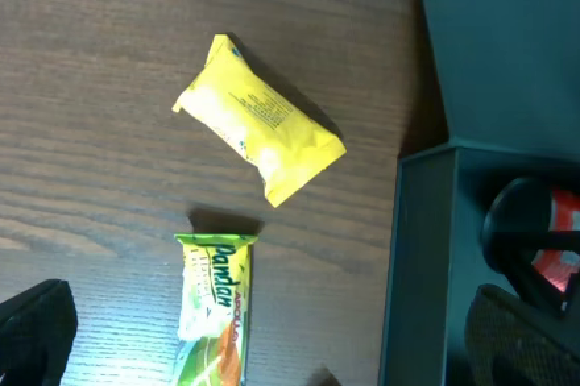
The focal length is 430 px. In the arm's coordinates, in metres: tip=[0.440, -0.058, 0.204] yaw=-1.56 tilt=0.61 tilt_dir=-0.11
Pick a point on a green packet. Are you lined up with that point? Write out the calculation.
Green packet: at (216, 253)
Going straight down, the gripper lands at: (241, 245)
Error right in the picture ≈ -0.016 m
Error up in the picture ≈ -0.005 m
Picture right, in the arm's axes = (cos(yaw), sin(yaw)) = (cos(-1.56), sin(-1.56)) = (0.011, -1.000)
Picture up, in the arm's axes = (-sin(yaw), cos(yaw)) = (1.000, 0.011)
Move = error right × picture right + error up × picture up = -0.016 × (0.011, -1.000) + (-0.005) × (1.000, 0.011) = (-0.005, 0.016) m
New position = tip + move = (0.440, -0.058) + (-0.005, 0.016) = (0.435, -0.042) m
Distance to move = √((-0.005)² + 0.016²) = 0.017 m
Lined up (within 0.02 m)? 0.017 < 0.02, so yes
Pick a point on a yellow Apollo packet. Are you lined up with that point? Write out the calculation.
Yellow Apollo packet: at (278, 138)
Going straight down, the gripper lands at: (241, 245)
Error right in the picture ≈ 0.023 m
Error up in the picture ≈ 0.070 m
Picture right, in the arm's axes = (cos(yaw), sin(yaw)) = (cos(-1.56), sin(-1.56)) = (0.011, -1.000)
Picture up, in the arm's axes = (-sin(yaw), cos(yaw)) = (1.000, 0.011)
Move = error right × picture right + error up × picture up = 0.023 × (0.011, -1.000) + 0.070 × (1.000, 0.011) = (0.070, -0.022) m
New position = tip + move = (0.440, -0.058) + (0.070, -0.022) = (0.510, -0.080) m
Distance to move = √(0.070² + (-0.022)²) = 0.073 m
Lined up (within 0.02 m)? 0.073 ≥ 0.02, so no
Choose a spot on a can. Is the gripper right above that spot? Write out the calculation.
Can: at (535, 207)
Going straight down, the gripper lands at: (241, 245)
Error right in the picture ≈ 0.175 m
Error up in the picture ≈ 0.025 m
Picture right, in the arm's axes = (cos(yaw), sin(yaw)) = (cos(-1.56), sin(-1.56)) = (0.011, -1.000)
Picture up, in the arm's axes = (-sin(yaw), cos(yaw)) = (1.000, 0.011)
Move = error right × picture right + error up × picture up = 0.175 × (0.011, -1.000) + 0.025 × (1.000, 0.011) = (0.027, -0.175) m
New position = tip + move = (0.440, -0.058) + (0.027, -0.175) = (0.467, -0.233) m
Distance to move = √(0.027² + (-0.175)²) = 0.177 m
Lined up (within 0.02 m)? 0.177 ≥ 0.02, so no
